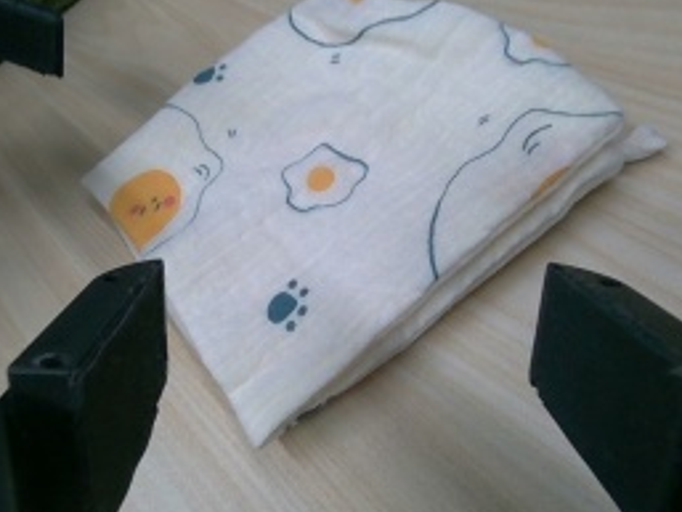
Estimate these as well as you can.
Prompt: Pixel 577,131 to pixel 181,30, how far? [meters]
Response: Just about 0.21 meters.

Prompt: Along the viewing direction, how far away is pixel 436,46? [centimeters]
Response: The depth is 20 centimeters.

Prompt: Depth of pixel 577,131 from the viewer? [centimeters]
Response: 17 centimeters from the camera.

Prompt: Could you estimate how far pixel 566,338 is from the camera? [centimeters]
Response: Close to 9 centimeters.

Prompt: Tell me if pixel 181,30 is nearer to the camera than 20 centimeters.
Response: no

